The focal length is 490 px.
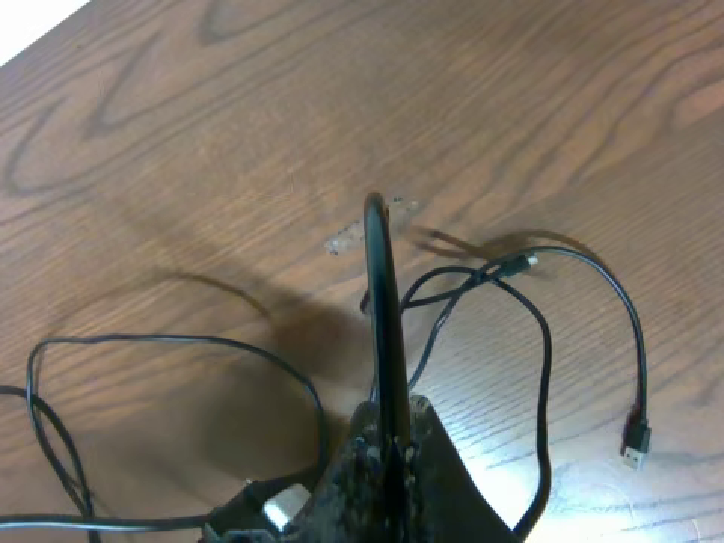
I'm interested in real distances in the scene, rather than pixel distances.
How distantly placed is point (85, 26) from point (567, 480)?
1.832 feet

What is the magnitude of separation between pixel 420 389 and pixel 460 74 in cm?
24.4

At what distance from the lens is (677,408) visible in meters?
0.333

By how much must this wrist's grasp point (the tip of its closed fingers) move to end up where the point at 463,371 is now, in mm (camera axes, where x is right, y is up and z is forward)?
(74, -42, 275)

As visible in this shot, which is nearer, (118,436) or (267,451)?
(267,451)

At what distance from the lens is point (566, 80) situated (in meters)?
0.350

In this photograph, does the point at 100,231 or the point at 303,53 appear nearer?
the point at 303,53

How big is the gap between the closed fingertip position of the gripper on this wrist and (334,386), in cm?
30.7

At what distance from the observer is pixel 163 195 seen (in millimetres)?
431

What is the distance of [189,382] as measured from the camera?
1.399ft

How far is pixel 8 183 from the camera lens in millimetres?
471

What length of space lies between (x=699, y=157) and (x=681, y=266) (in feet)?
0.252

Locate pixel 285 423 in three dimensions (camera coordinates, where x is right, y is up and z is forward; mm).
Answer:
(-62, -125, 405)

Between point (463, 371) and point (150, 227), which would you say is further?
point (150, 227)

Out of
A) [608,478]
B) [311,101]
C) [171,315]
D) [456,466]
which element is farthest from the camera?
[171,315]

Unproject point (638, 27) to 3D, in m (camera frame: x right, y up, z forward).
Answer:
(0.198, 0.174, 0.338)

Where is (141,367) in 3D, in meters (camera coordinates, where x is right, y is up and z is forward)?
(-0.194, -0.084, 0.438)

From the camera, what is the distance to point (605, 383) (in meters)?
0.345

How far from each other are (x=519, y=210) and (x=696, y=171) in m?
0.122

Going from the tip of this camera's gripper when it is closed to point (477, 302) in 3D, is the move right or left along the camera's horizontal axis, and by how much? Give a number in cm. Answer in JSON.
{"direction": "right", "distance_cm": 8.4}

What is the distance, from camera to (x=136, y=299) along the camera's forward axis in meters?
0.438

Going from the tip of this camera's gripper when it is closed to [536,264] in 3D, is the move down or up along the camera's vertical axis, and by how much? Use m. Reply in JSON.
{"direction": "up", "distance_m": 0.039}

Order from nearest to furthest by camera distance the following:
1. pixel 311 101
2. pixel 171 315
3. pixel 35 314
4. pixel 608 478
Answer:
1. pixel 608 478
2. pixel 311 101
3. pixel 171 315
4. pixel 35 314

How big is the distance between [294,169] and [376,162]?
0.068 meters

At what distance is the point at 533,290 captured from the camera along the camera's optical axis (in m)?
0.357

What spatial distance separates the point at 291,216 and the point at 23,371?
0.991 feet

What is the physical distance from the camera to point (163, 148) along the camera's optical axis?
431mm
